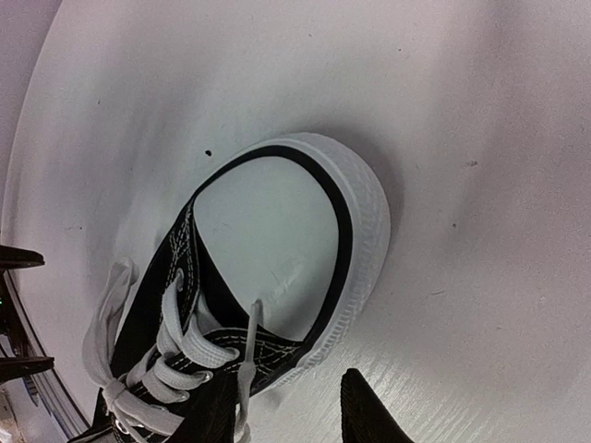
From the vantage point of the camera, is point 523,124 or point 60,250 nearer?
point 523,124

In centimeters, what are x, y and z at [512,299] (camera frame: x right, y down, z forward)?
(8.4, 2.9, 9.6)

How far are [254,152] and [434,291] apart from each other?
8.4 cm

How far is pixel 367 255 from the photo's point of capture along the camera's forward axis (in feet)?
0.307

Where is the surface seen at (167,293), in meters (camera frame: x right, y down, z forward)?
(-0.047, 0.027, 0.115)

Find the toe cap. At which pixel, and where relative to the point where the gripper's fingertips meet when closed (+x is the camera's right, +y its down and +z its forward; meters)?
(277, 231), offset (-0.006, -0.048, 0.002)

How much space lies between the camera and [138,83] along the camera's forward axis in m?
0.202

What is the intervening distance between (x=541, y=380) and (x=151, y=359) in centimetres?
15.9

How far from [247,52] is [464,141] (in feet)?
0.388

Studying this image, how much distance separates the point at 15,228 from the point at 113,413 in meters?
0.436

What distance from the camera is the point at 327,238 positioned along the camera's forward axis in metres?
0.091

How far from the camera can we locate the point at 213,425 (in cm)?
6.3

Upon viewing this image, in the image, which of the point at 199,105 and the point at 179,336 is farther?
the point at 199,105

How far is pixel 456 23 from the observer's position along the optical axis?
0.104 m

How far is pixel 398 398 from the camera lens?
116 mm

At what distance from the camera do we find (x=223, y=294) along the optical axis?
0.104 m

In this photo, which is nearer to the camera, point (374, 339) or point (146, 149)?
point (374, 339)

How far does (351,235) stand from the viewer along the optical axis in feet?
0.295
